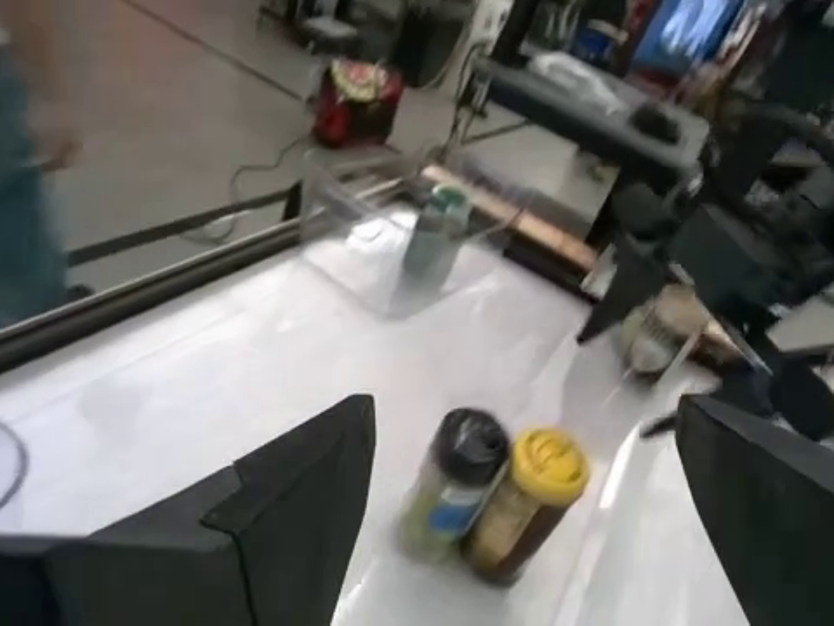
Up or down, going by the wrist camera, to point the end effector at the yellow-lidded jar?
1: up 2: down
2: down
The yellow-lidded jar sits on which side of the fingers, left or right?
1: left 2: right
2: right
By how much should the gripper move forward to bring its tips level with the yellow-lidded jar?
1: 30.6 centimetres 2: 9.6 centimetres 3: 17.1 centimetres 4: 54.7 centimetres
3: 17.1 centimetres
